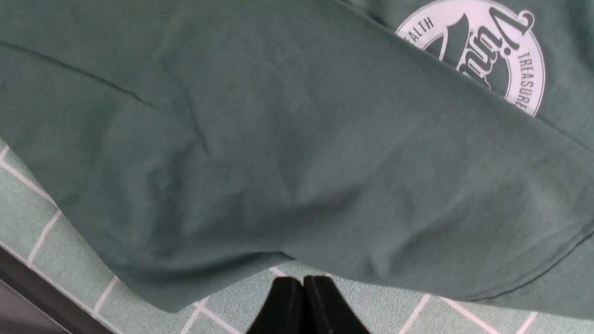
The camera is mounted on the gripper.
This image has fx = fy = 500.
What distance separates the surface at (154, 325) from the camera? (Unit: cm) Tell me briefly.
The camera is separated from the surface at (154, 325) by 27.8 centimeters.
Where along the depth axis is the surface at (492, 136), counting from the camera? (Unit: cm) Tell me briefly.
Seen from the camera, the surface at (492, 136) lies at a depth of 26.2 centimeters.
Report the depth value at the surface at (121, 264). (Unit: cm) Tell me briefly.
The surface at (121, 264) is at a depth of 27.8 centimeters.
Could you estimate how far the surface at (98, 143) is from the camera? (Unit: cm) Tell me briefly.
The distance from the camera to the surface at (98, 143) is 28.3 centimeters.
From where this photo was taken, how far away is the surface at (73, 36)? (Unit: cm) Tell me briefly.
In this image, the depth of the surface at (73, 36) is roughly 28.7 centimeters.
